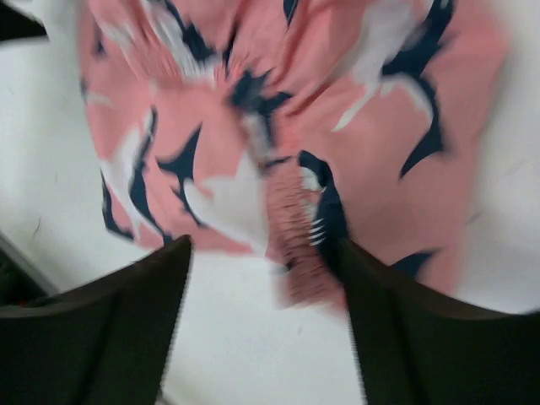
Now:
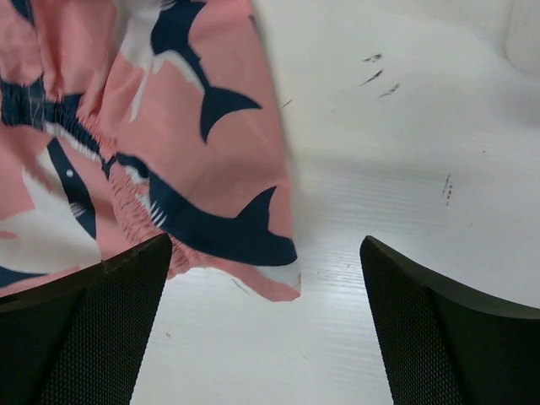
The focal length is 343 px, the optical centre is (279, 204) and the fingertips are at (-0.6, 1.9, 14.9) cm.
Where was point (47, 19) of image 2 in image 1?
[301, 22]
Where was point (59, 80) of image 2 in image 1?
[283, 78]
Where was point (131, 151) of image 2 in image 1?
[322, 156]
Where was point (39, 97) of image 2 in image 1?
[260, 87]
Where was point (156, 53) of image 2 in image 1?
[385, 75]
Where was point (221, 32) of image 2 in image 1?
[467, 66]
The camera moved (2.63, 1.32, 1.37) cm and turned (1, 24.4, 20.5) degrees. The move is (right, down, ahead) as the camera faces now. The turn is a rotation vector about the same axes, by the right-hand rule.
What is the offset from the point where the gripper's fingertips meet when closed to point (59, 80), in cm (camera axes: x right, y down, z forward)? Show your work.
Same point in image 1: (283, 78)
Lens distortion: too large to triangulate
Estimated depth ~ 18.9 cm
Right of the camera ~ -12.4 cm
Down from the camera ~ -7.0 cm
From the fingertips = (right, down, depth) - fingertips = (-12.4, -7.0, 18.9) - (-0.6, 1.9, 14.9) = (-11.8, -8.9, 4.0) cm
Between the fingers? no
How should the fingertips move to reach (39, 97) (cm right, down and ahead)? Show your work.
Same point in image 1: (260, 87)
Lens distortion: too large to triangulate
Estimated depth ~ 19.3 cm
Right of the camera ~ -13.8 cm
Down from the camera ~ -6.2 cm
From the fingertips = (right, down, depth) - fingertips = (-13.8, -6.2, 19.3) - (-0.6, 1.9, 14.9) = (-13.2, -8.1, 4.4) cm
Between the fingers? no
